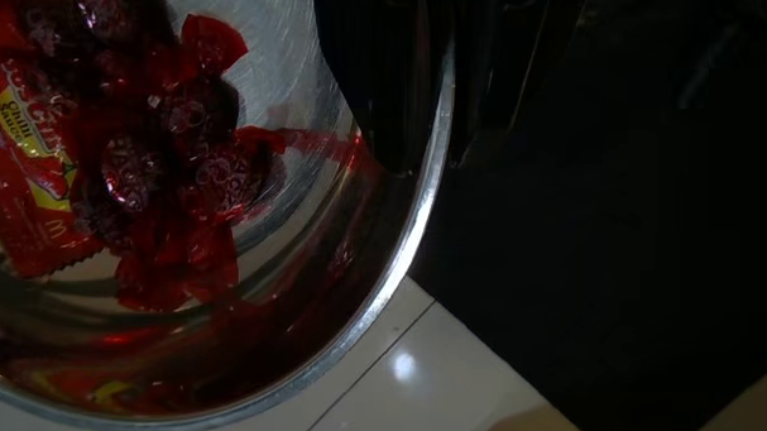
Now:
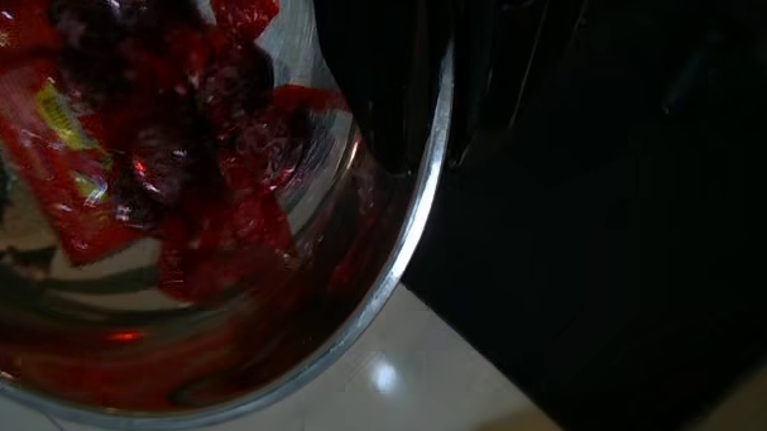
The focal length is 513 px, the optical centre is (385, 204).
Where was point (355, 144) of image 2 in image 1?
hidden
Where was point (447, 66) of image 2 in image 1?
on the gripper
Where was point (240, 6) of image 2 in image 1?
moved
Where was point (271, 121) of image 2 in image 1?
moved
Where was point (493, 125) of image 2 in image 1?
on the gripper
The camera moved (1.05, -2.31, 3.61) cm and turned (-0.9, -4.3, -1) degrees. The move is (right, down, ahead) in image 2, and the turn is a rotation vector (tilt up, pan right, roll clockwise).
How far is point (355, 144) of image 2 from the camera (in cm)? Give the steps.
In image 1: hidden, so can't triangulate
Depth ≈ 13.6 cm
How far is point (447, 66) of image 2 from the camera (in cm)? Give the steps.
In image 1: it moves with the camera, so can't triangulate
Depth ≈ 7.8 cm
